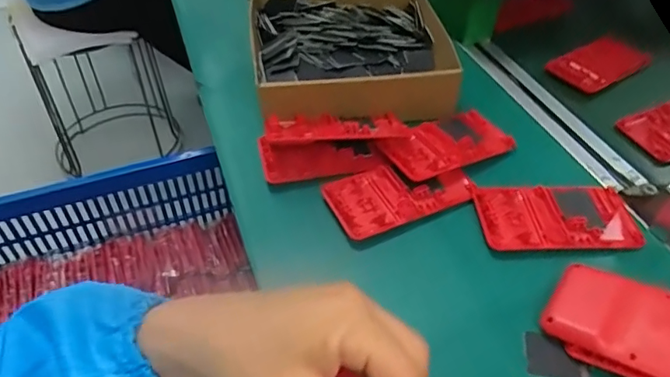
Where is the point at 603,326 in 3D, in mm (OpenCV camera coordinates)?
(169, 87, 324)

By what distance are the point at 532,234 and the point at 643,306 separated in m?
0.088

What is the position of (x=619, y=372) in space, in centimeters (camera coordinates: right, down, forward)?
(17.2, 11.1, 31.0)

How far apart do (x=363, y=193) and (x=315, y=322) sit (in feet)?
0.730

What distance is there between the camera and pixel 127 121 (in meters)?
1.692

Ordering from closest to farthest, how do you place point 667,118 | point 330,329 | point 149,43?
point 330,329 → point 667,118 → point 149,43

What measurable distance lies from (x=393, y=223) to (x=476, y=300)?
0.275 feet

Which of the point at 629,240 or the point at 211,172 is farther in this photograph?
the point at 211,172

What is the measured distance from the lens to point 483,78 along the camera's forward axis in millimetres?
612

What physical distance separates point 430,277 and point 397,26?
31.5 cm

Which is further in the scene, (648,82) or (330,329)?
(648,82)

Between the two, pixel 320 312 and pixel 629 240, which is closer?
pixel 320 312

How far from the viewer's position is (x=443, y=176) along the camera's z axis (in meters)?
0.427

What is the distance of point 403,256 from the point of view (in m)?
0.387

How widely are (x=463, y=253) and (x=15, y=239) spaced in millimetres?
873

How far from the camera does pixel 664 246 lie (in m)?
0.392

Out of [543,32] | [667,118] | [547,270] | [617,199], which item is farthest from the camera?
[543,32]

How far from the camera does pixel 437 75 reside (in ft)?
1.496

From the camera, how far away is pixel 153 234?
3.446 feet

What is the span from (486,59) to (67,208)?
0.771 m

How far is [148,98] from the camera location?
1.641 meters

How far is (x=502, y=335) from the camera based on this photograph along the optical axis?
344 millimetres

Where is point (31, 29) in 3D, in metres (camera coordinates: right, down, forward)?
(-0.717, -0.377, 1.198)
